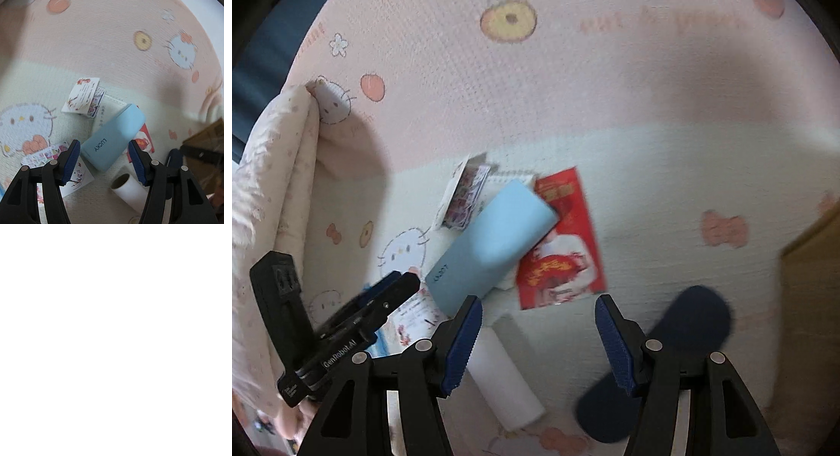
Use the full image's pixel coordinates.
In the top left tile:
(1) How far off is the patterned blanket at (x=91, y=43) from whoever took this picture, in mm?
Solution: 223 mm
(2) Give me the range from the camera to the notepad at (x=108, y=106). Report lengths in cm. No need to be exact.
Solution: 24 cm
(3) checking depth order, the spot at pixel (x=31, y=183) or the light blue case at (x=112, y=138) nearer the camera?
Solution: The spot at pixel (x=31, y=183)
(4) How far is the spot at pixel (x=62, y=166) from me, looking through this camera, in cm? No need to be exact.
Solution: 7 cm
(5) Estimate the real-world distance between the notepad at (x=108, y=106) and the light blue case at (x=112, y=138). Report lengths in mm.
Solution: 88 mm
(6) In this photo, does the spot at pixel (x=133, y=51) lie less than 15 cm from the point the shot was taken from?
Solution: No
